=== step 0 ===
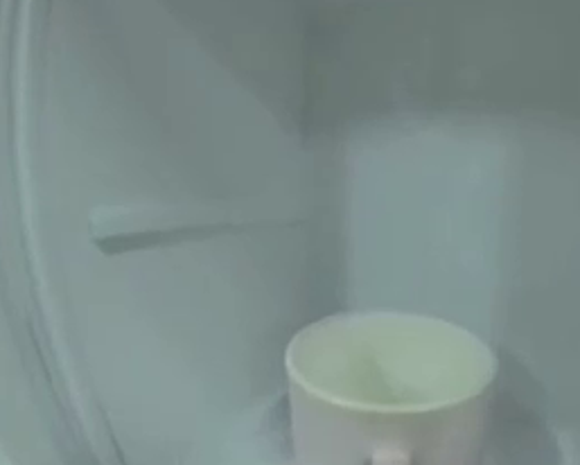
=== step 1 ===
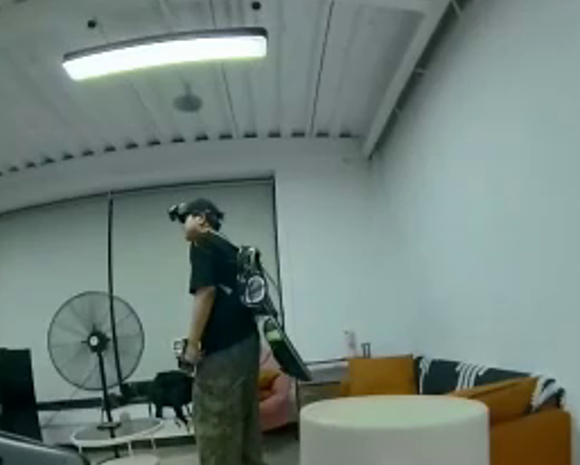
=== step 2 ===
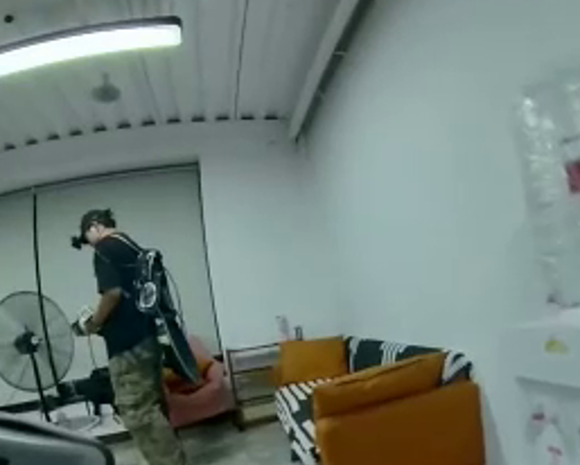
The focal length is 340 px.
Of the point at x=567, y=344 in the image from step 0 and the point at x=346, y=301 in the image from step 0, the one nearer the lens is the point at x=567, y=344 in the image from step 0.
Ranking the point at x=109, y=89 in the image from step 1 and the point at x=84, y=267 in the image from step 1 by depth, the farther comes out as the point at x=84, y=267 in the image from step 1.
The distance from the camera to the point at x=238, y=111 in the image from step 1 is 3316 millimetres.
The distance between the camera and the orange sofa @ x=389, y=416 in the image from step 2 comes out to 1048 millimetres.
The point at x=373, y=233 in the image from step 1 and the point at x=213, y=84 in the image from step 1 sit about 1969 millimetres from each other.
